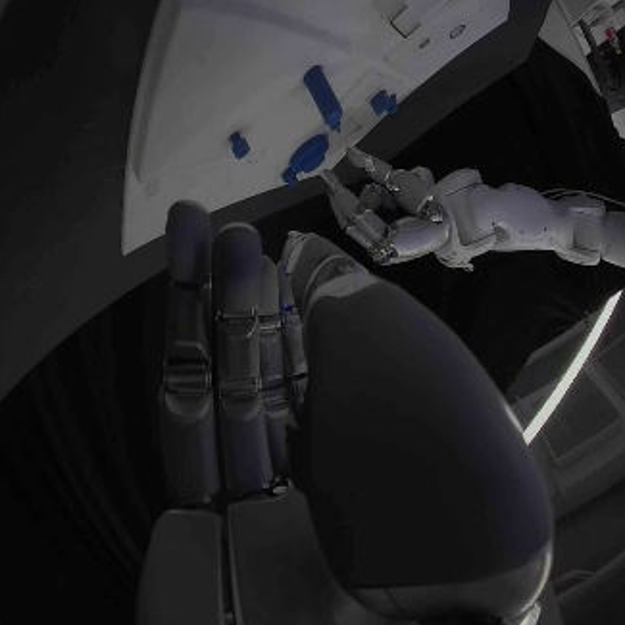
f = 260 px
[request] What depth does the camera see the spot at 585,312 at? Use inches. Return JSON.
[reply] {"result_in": 39.4}
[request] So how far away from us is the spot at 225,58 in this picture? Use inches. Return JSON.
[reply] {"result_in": 4.6}
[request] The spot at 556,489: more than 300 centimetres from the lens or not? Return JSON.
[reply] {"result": false}
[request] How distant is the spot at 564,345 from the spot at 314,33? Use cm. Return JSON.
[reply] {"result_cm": 336.1}
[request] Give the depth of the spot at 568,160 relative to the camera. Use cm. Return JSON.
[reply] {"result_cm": 91.4}
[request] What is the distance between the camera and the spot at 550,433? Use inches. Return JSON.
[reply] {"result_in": 69.6}
